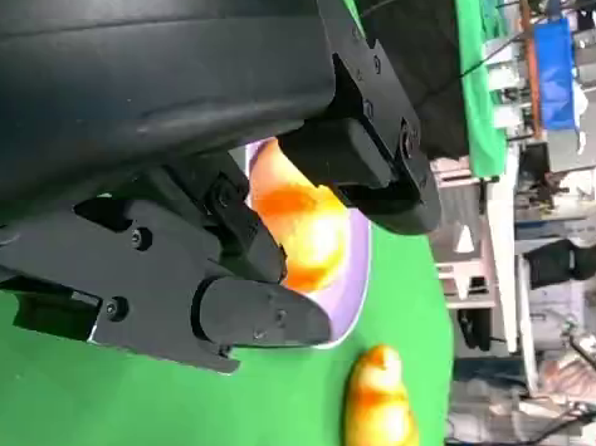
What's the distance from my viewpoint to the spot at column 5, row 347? I'd say 16.9 centimetres.
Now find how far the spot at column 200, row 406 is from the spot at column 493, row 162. ~99.5 centimetres
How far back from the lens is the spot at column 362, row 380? 39.4 centimetres.
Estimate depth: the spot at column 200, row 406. Roughly 24.7 centimetres from the viewpoint.
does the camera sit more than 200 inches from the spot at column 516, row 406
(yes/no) no
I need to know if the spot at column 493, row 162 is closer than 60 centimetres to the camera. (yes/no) no
